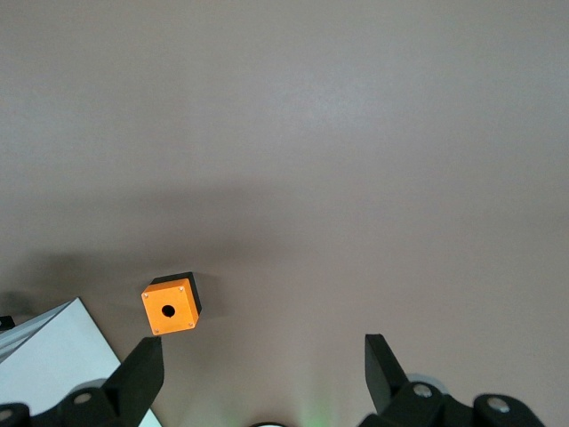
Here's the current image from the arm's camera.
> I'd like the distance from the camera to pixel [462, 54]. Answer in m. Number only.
0.553
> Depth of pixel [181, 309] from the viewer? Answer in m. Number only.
0.565
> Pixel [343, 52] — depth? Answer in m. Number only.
0.547
